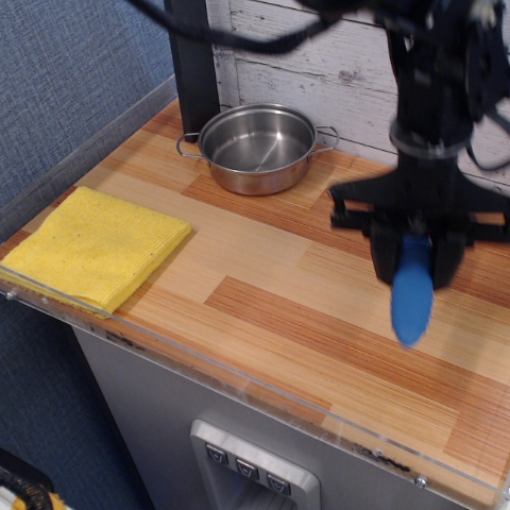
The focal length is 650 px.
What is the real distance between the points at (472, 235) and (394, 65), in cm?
10.7
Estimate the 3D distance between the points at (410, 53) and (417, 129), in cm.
3.6
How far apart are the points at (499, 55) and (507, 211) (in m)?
0.086
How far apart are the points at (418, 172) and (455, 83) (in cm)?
5.5
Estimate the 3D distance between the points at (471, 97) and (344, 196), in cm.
9.4
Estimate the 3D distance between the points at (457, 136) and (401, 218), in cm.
6.8
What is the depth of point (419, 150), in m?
0.301
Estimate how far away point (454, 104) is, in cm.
28.8
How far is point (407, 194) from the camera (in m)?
0.333
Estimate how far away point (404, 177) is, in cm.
32.5
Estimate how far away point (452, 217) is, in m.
0.360
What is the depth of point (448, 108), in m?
0.287
